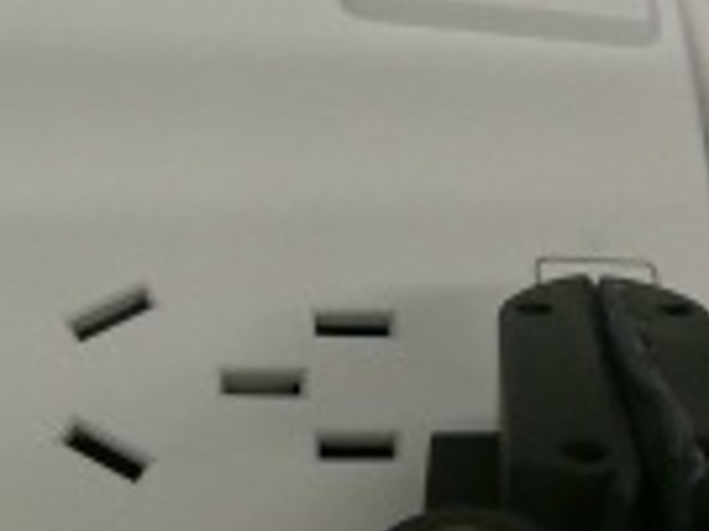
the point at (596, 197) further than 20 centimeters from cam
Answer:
No
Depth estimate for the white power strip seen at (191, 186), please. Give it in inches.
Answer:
I'd estimate 4.8 inches.
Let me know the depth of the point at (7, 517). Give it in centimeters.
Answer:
Its depth is about 10.4 centimeters.
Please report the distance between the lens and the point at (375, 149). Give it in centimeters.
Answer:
Somewhere near 12.6 centimeters.
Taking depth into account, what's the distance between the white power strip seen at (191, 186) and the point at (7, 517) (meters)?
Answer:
It's about 0.037 meters.
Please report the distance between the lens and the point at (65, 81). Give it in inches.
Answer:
The point at (65, 81) sits about 4.9 inches away.
